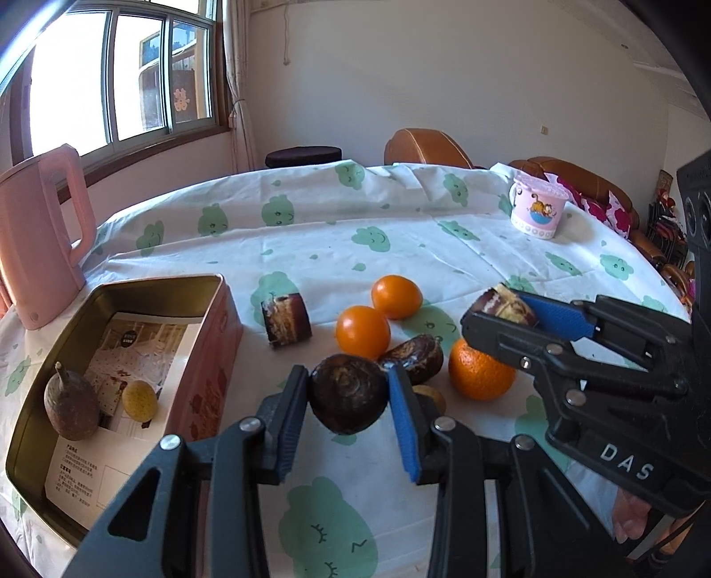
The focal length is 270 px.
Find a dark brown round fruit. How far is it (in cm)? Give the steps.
Location: (349, 394)
Edges: (319, 420), (375, 363)
Apparent size = sqrt((375 - 319)**2 + (420 - 363)**2) = 80 px
Actual size ~ 3.5 cm
Distance from the camera = focal length * actual size / apparent size = 270 * 3.5 / 80 = 11.8 cm
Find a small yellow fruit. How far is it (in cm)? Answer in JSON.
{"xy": [139, 398], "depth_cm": 12.2}
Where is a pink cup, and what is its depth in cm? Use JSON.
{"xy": [539, 201], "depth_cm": 31.8}
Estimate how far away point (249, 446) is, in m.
0.068
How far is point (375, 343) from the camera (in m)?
0.165
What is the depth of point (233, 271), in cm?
25.1
